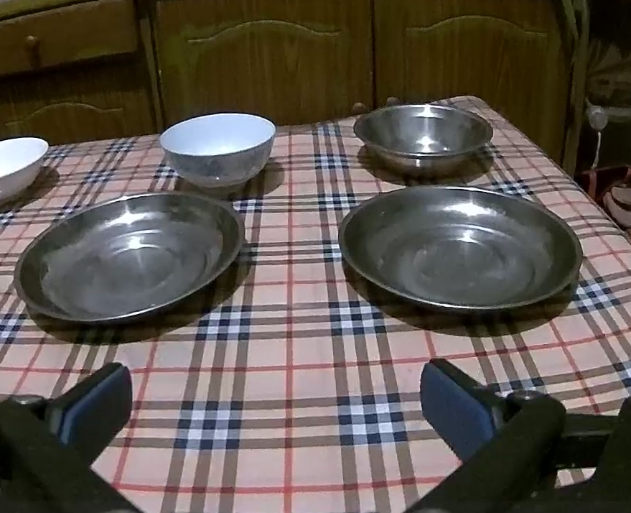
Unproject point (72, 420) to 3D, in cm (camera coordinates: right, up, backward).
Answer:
(-4.7, -3.3, -9.4)

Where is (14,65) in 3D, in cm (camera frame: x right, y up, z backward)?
(-51.8, 33.2, -77.8)

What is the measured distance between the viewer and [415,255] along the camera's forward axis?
17.73 inches

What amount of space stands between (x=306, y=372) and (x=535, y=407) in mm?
256

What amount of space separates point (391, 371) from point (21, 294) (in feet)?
0.938

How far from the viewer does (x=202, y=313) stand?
39.2 cm

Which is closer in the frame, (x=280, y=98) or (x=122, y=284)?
(x=122, y=284)

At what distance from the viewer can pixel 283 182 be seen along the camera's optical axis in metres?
0.585

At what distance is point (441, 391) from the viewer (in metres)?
0.122

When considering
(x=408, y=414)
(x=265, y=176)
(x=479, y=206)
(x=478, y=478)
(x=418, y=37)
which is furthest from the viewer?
(x=418, y=37)

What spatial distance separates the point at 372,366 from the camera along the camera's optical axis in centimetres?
34.0

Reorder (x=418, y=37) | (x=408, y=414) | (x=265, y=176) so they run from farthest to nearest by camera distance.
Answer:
(x=418, y=37) > (x=265, y=176) > (x=408, y=414)

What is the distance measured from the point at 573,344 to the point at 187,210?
353 millimetres

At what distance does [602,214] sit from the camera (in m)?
0.486

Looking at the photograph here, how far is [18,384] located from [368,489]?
0.247 m

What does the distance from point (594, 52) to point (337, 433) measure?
0.974m

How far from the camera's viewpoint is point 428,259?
0.444 m

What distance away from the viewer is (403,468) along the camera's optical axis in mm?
271

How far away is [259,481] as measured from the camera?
0.267 metres

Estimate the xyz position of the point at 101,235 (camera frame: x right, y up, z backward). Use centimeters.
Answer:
(-20.2, 1.9, -47.9)

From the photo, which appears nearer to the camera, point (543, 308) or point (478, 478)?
point (478, 478)

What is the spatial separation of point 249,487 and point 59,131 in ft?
2.679

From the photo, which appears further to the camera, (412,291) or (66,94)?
(66,94)
